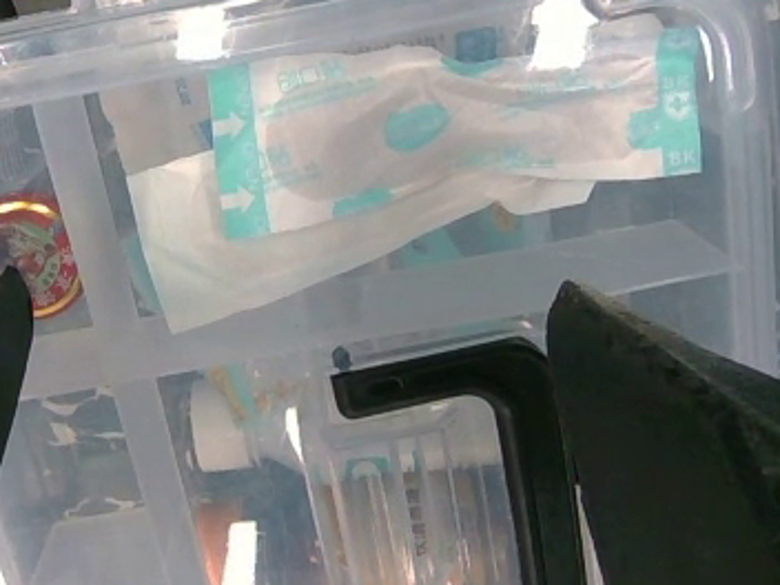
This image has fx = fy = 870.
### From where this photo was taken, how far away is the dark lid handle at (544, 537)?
16.2cm

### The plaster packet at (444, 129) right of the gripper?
yes

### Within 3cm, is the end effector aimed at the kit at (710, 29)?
no

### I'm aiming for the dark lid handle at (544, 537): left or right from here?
right

